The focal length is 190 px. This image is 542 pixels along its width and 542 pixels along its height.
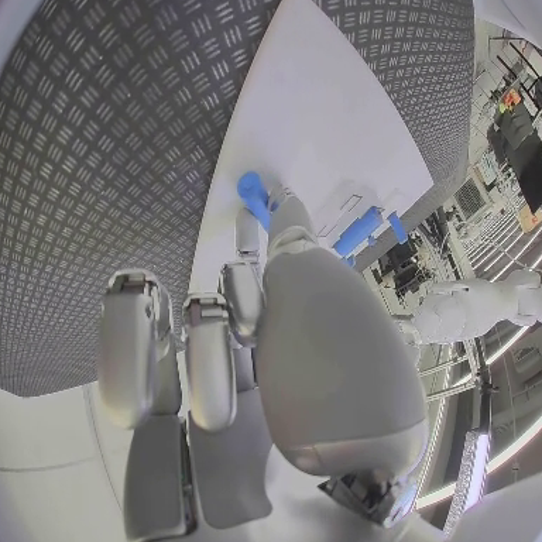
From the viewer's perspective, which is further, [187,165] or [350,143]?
[350,143]

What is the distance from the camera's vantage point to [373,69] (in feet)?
0.247

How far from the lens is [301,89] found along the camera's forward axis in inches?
2.98

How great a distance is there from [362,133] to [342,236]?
0.107 m

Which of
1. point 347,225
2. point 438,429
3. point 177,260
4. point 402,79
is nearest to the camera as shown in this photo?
point 402,79

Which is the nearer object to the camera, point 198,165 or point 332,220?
point 198,165

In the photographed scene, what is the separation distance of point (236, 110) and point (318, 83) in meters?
0.042

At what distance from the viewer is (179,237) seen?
12.8cm

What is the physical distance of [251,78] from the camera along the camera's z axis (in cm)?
6.5

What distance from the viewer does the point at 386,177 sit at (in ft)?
0.571

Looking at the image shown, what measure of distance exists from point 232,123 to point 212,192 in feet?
0.120

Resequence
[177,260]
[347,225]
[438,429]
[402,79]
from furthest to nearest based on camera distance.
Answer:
[438,429] → [347,225] → [177,260] → [402,79]

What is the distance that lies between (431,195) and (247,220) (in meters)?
0.445

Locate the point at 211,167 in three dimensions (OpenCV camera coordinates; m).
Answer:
(-0.033, -0.045, 0.096)

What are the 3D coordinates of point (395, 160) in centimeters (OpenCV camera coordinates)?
(12.7, -9.2, 15.7)

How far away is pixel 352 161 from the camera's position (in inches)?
5.29

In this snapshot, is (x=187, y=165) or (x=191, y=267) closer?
(x=187, y=165)

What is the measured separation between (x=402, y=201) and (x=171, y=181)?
12.55 inches

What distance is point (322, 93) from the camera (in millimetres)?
81

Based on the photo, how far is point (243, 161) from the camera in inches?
3.87

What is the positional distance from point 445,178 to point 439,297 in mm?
208

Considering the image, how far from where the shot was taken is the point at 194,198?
10.7 cm

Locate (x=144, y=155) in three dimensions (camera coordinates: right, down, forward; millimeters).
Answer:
(-60, -43, 72)
